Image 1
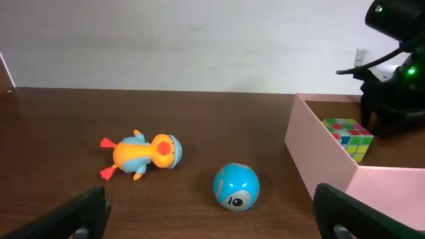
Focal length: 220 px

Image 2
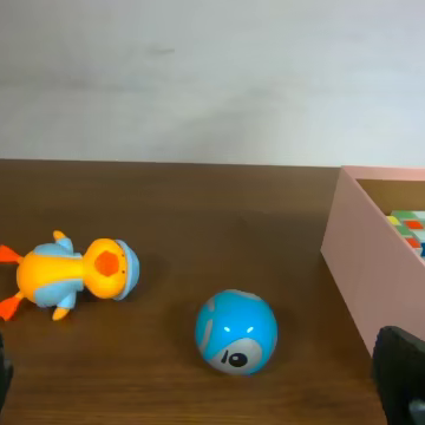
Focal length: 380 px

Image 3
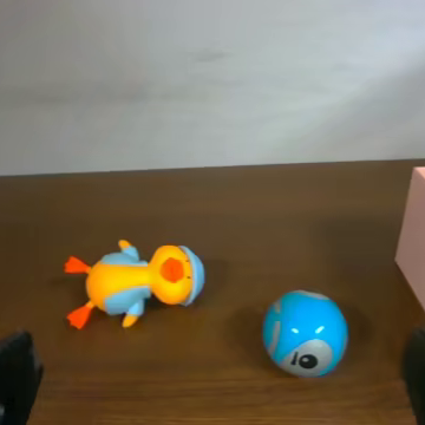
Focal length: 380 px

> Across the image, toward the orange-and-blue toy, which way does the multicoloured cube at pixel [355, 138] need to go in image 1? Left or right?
left
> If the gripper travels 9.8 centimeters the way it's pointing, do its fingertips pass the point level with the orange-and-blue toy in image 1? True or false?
False.
